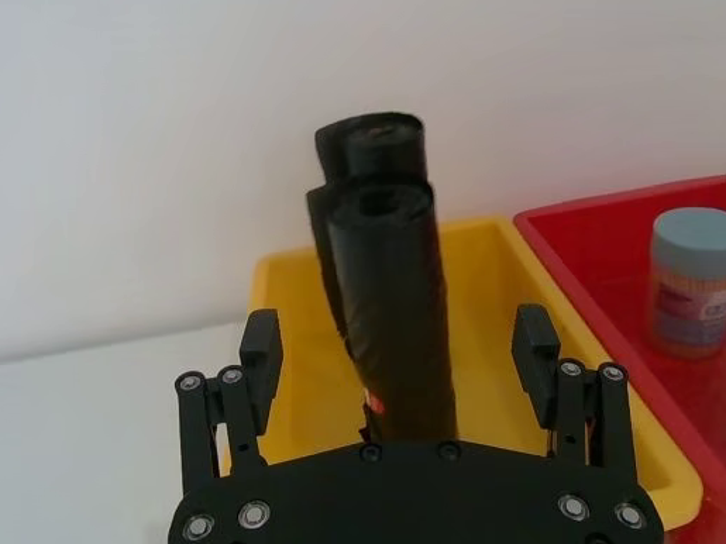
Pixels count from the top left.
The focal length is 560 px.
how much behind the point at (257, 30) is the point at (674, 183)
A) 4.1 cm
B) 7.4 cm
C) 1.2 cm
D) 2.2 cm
B
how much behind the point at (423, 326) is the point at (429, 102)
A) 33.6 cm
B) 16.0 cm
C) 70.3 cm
B
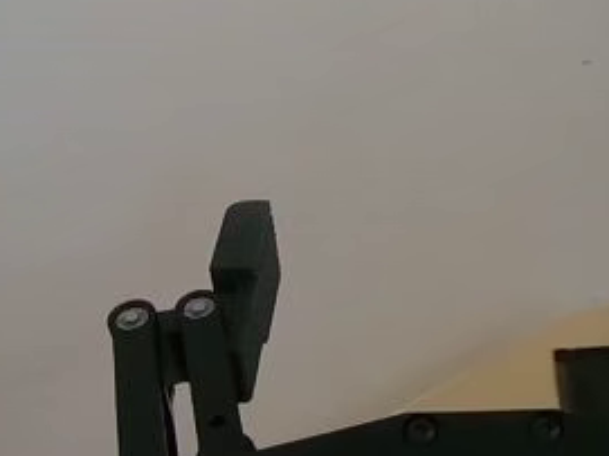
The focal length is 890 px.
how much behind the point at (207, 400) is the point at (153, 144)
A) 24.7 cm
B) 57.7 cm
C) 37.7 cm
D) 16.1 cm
A
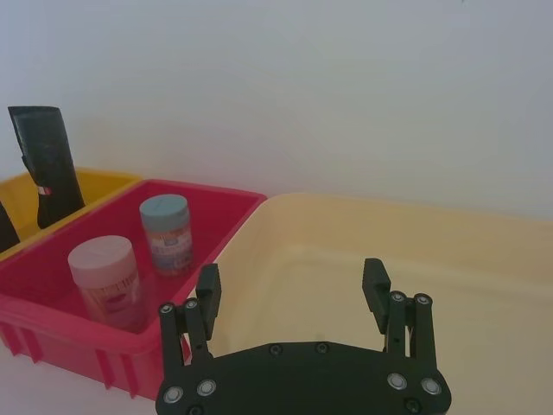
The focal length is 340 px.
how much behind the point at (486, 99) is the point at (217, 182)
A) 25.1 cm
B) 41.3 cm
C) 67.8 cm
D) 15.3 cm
D
